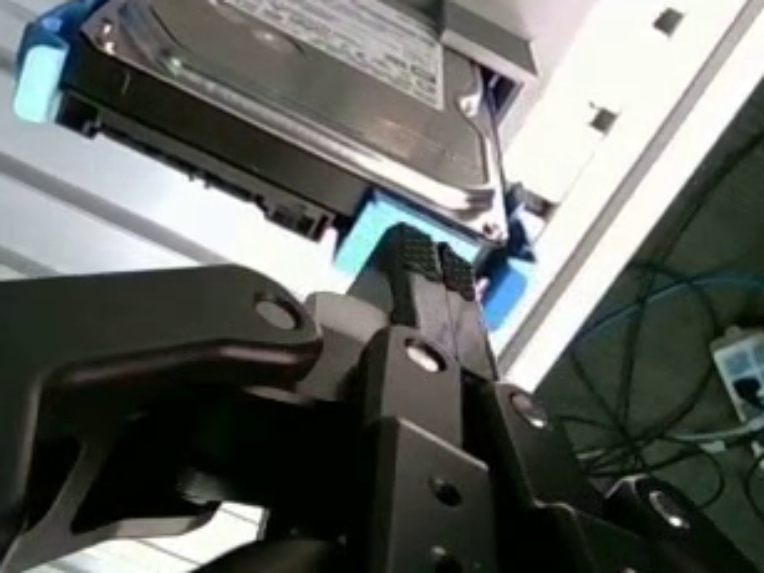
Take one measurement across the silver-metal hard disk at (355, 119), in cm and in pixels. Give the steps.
Physical size ≈ 9.6 cm
Edges: (110, 2), (501, 189)
Size in the image = √((501 - 110)² + (189 - 2)²) = 433 px
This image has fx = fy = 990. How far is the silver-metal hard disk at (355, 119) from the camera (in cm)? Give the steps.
Depth = focal length × physical size / size in the image = 990 × 9.6 / 433 = 21.9 cm
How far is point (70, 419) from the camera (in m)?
0.092
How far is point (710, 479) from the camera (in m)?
1.468
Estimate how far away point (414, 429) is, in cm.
10.4
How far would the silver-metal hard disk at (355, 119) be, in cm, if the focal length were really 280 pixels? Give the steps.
Depth = focal length × physical size / size in the image = 280 × 9.6 / 433 = 6.2 cm
